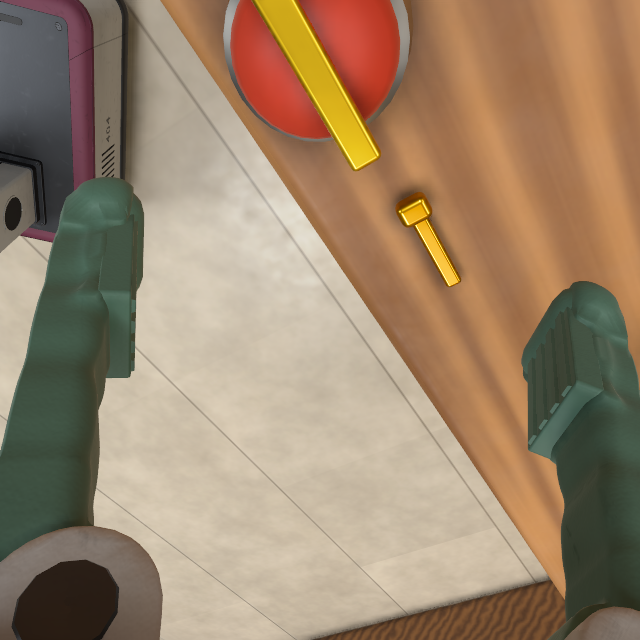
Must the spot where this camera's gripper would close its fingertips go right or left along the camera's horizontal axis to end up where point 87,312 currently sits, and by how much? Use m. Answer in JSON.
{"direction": "left", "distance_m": 0.047}

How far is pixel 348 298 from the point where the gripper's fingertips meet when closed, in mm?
1196

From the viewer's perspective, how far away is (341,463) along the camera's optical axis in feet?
5.557

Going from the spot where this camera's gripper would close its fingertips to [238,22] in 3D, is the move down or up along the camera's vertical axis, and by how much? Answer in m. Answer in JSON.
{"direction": "up", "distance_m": 0.121}

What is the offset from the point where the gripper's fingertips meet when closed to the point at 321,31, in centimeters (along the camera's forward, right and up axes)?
(8.5, -0.7, 11.0)

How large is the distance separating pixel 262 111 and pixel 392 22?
0.070 m

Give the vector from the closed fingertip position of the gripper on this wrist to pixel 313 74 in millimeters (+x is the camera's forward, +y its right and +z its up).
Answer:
(88, -10, 93)

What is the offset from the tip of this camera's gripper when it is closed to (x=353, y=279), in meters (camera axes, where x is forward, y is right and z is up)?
(0.258, 0.018, 0.020)

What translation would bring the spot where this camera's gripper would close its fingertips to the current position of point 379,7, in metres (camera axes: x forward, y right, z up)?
(0.090, 0.018, 0.123)

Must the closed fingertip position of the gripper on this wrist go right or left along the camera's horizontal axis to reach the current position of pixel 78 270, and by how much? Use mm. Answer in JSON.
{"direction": "left", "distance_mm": 52}

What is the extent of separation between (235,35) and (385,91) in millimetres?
73

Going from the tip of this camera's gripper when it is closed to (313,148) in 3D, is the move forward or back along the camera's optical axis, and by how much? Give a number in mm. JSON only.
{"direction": "forward", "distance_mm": 200}

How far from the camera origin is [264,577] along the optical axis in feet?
6.920

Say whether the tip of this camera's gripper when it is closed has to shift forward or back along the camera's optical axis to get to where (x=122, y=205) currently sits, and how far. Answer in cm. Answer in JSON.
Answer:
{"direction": "back", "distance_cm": 2.3}

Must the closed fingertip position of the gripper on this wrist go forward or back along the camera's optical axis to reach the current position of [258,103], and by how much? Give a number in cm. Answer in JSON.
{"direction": "forward", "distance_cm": 11.2}

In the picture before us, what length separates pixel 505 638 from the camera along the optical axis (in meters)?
1.960

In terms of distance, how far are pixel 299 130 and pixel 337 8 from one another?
0.177ft

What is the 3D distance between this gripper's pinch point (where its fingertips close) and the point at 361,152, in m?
0.126

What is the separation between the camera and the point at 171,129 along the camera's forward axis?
1.101m

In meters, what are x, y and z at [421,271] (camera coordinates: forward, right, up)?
(0.384, 0.074, 0.035)
